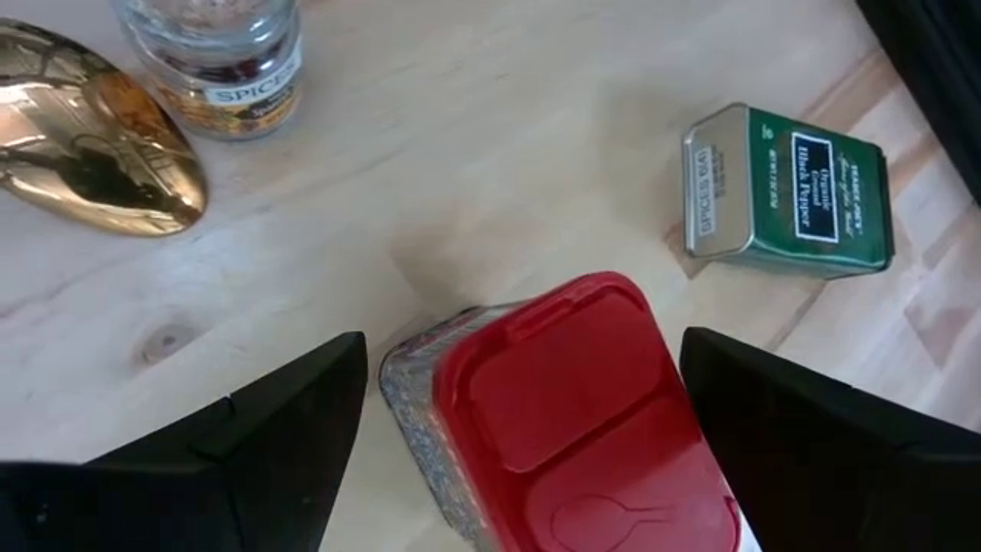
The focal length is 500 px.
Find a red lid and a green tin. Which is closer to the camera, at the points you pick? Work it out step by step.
Red lid: pixel (583, 414), depth ≈ 9.1 cm
Green tin: pixel (790, 193), depth ≈ 19.1 cm
Comparison: 9.1 < 19.1
Closer: red lid
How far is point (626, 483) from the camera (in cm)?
9.1
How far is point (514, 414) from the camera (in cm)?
8.6
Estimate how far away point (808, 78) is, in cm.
25.2
